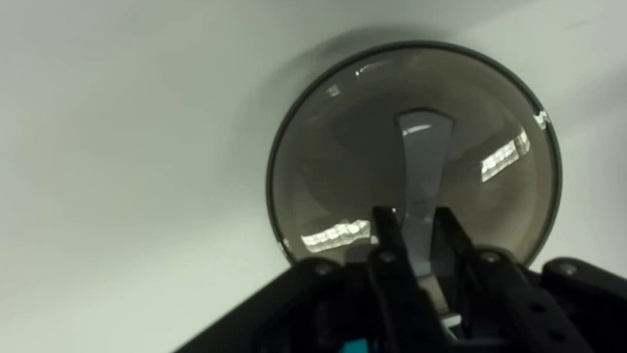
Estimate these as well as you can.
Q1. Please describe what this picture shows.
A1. A round, tinted, transparent lid with a dark rim and a grey strap-shaped handle rests on a pale surface, with a black gripper at the bottom of the view.

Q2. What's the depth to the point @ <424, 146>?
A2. Relative to the camera, the point @ <424, 146> sits at a depth of 16.4 cm.

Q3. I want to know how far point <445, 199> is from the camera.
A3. Point <445, 199> appears at a camera distance of 17.7 cm.

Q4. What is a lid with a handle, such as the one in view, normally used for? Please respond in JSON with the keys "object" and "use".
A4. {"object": "lid", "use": "covering a pot, pan or other container"}

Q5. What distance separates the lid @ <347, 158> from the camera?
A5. The camera sees the lid @ <347, 158> at a depth of 17.9 cm.

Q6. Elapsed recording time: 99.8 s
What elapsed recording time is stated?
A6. 99.8 s

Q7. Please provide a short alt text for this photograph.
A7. Black gripper over a round tinted lid

